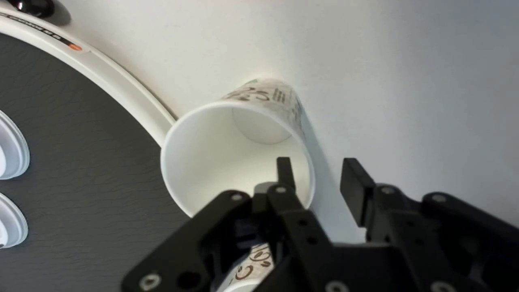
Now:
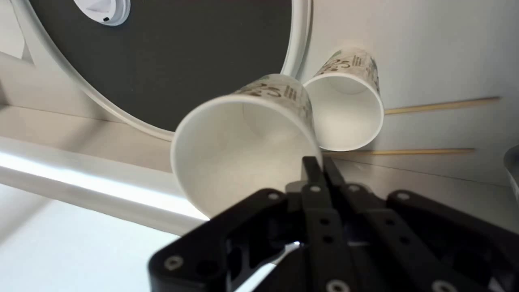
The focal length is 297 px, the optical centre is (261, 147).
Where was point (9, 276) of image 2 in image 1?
out of view
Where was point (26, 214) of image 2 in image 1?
out of view
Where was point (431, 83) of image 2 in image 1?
hidden
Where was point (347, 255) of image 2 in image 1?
on the gripper
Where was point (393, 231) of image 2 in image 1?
on the gripper
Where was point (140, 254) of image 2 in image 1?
out of view
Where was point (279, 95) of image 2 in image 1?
moved
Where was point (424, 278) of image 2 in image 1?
on the gripper
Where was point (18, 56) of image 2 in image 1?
out of view
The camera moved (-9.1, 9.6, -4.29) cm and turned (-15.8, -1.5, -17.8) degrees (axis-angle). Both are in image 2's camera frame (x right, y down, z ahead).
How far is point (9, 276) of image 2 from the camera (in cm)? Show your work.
Same point in image 1: out of view, so can't triangulate
Estimated depth ≈ 48.4 cm
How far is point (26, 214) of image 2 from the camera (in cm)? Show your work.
Same point in image 1: out of view, so can't triangulate
Estimated depth ≈ 57.0 cm
